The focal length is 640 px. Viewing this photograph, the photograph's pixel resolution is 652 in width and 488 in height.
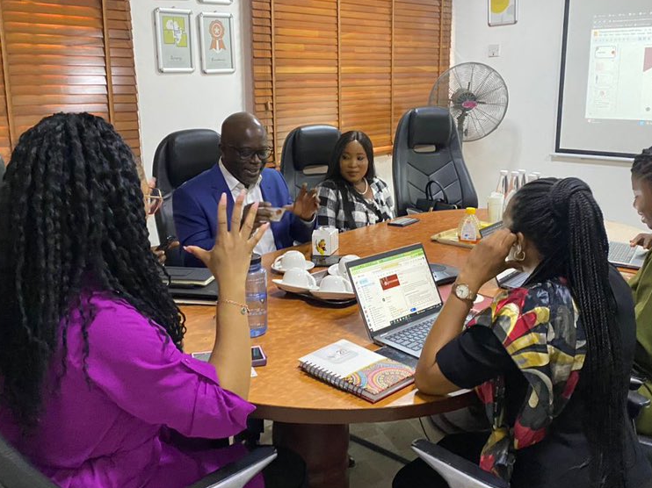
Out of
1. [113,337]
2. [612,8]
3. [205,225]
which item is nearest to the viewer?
[113,337]

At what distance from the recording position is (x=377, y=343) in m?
1.54

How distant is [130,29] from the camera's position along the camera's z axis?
3037mm

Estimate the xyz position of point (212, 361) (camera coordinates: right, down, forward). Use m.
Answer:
(-0.21, 0.21, 1.18)

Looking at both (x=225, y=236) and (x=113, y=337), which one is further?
(x=225, y=236)

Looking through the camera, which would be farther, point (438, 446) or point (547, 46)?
point (547, 46)

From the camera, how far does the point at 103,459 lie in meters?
1.09

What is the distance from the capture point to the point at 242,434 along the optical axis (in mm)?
1639

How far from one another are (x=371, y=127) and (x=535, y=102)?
3.92 ft

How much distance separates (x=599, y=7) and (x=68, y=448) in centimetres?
415

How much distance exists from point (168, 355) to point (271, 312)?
0.75 meters

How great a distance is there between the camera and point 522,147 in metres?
4.58

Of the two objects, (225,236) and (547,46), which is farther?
(547,46)

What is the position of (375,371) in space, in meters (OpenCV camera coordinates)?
(0.11, 0.27, 1.36)

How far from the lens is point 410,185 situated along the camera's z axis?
353 cm

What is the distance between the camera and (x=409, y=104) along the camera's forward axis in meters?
4.62

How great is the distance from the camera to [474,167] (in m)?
4.87

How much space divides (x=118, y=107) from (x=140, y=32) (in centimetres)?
40

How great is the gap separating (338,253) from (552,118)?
279 centimetres

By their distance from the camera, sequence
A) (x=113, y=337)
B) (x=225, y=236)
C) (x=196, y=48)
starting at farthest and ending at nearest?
(x=196, y=48), (x=225, y=236), (x=113, y=337)

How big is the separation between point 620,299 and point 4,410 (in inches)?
43.0

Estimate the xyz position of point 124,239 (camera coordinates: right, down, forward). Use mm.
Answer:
(-339, -9, 1071)

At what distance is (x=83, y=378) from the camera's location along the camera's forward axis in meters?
1.00
